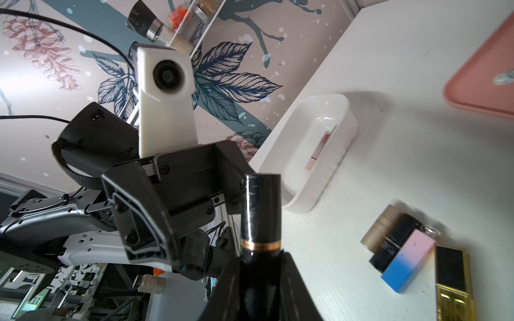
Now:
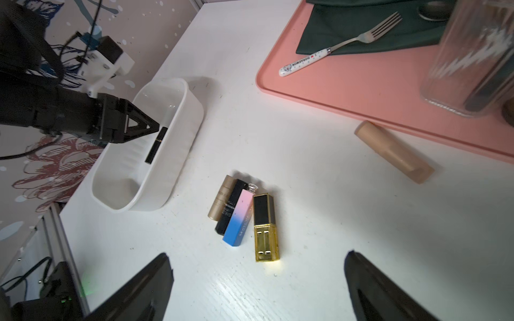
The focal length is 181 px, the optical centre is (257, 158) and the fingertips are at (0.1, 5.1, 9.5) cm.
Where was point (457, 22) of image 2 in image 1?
out of view
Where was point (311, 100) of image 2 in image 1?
out of view
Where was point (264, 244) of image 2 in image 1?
[454, 315]
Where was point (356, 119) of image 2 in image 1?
out of view
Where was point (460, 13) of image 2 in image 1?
out of view
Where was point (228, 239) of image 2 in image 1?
[390, 281]
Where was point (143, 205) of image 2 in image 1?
[293, 208]
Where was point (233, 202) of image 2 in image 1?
[399, 240]
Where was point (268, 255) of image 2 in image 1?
out of view
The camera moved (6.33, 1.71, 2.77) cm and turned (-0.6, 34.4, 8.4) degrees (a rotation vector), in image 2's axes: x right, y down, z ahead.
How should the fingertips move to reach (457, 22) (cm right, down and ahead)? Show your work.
Same point in image 1: out of view, so can't triangulate
Depth ≈ 15.0 cm
Right of the camera ≈ 16.6 cm
Down from the camera ≈ -10.6 cm
Offset = (right, down, depth) − fingertips = (16.6, -10.6, 15.0) − (0.1, 5.1, 9.5) = (16.5, -15.7, 5.5) cm
Between the fingers? no
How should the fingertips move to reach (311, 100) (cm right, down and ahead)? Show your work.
Same point in image 1: out of view, so can't triangulate
Depth ≈ 28.1 cm
Right of the camera ≈ 8.3 cm
Down from the camera ≈ -8.4 cm
Offset = (right, down, depth) − fingertips = (8.3, -8.4, 28.1) − (0.1, 5.1, 9.5) = (8.2, -13.5, 18.6) cm
Between the fingers? no
